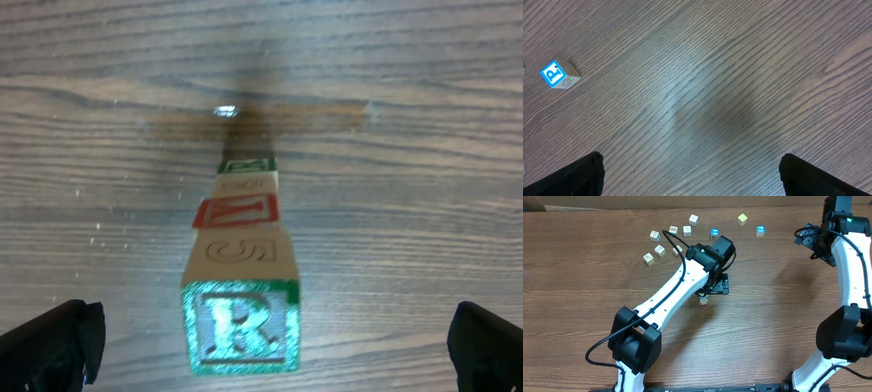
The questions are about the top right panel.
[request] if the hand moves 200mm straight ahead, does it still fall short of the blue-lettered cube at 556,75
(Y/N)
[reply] N.
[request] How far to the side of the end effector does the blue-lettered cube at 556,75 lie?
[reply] 199mm to the left.
